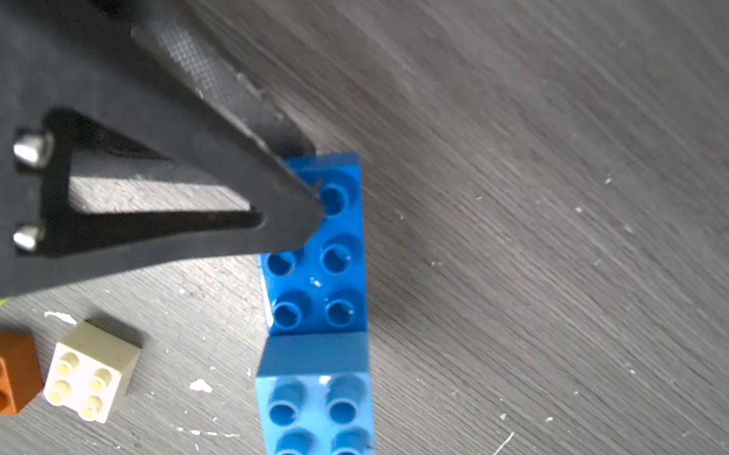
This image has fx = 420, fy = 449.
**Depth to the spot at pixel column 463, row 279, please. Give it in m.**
About 0.185 m.

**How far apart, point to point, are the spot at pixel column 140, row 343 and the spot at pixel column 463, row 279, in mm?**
About 156 mm.

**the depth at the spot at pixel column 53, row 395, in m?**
About 0.183 m.

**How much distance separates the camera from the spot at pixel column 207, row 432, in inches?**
About 8.4 in.

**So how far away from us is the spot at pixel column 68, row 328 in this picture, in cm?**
About 19.9 cm.

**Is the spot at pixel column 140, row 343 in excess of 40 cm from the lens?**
No.

